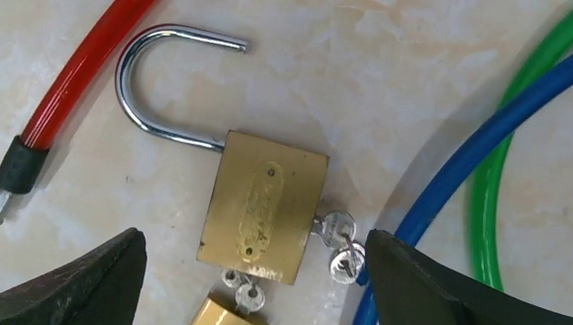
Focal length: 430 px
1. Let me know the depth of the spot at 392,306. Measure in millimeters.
119 mm.
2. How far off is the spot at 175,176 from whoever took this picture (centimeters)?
21.7 cm.
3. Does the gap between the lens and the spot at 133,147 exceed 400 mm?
No.
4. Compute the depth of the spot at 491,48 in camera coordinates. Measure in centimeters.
21.5 cm.
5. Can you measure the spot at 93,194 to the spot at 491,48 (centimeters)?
21.3 cm.
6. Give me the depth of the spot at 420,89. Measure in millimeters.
216 mm.
